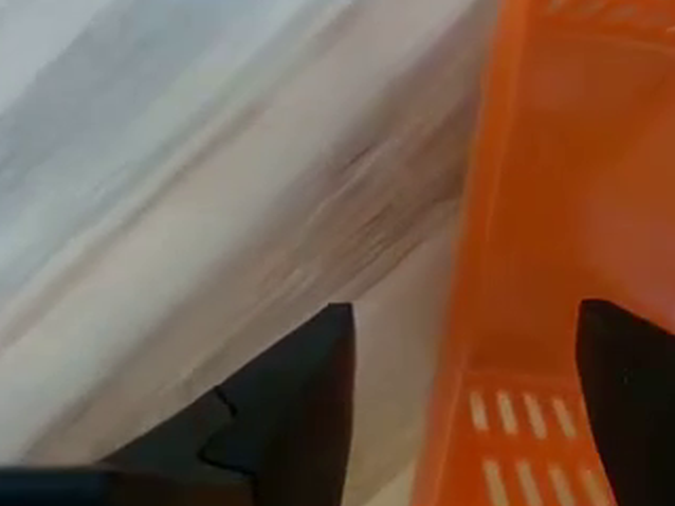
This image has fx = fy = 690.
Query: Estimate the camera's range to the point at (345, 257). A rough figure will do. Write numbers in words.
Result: seventeen centimetres
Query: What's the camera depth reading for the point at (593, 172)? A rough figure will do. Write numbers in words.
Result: sixteen centimetres
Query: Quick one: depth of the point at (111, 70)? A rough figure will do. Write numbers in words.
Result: sixteen centimetres
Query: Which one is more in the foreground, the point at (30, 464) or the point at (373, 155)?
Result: the point at (373, 155)
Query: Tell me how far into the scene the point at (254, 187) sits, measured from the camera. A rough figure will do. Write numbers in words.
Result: sixteen centimetres
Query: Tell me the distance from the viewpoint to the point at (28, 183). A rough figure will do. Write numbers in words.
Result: seventeen centimetres
